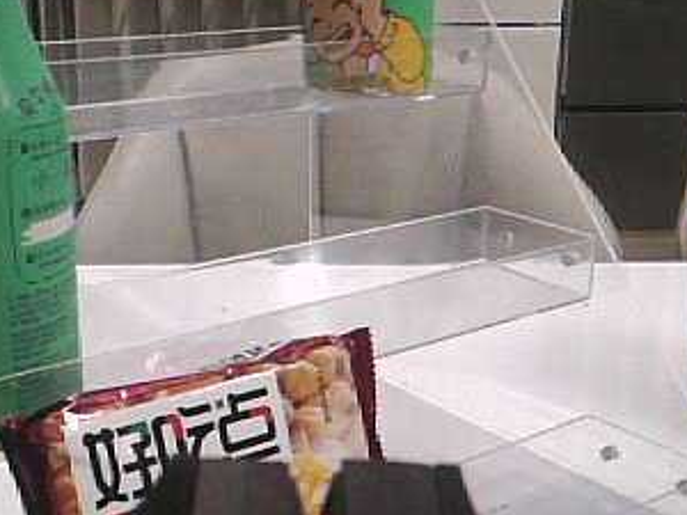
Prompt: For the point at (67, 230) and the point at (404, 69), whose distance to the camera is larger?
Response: the point at (404, 69)

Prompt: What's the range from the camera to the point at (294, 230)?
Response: 106.5 cm

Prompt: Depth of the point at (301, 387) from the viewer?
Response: 39.8 cm

